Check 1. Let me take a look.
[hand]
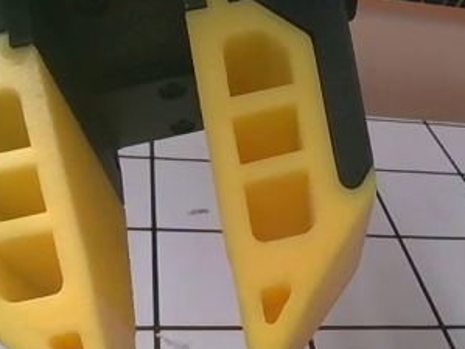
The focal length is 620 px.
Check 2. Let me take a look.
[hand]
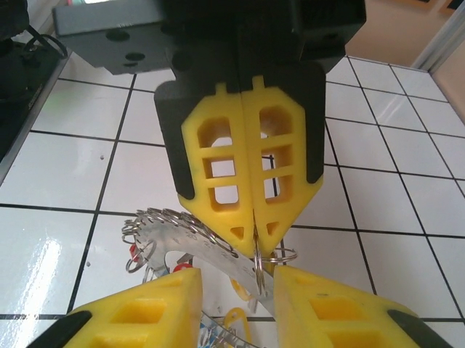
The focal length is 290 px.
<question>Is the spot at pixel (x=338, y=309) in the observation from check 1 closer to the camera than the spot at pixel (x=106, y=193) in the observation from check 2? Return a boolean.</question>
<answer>false</answer>
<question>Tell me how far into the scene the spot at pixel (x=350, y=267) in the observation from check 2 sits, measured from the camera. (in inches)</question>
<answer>roughly 12.6 in</answer>
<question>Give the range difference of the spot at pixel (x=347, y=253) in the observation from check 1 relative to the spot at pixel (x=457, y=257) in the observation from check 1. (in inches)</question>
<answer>roughly -15.3 in</answer>
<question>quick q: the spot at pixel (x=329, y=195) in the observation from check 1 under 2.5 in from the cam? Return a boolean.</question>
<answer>false</answer>
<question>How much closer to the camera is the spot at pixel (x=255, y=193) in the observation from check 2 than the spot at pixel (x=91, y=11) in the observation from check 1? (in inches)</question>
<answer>1.1 in</answer>
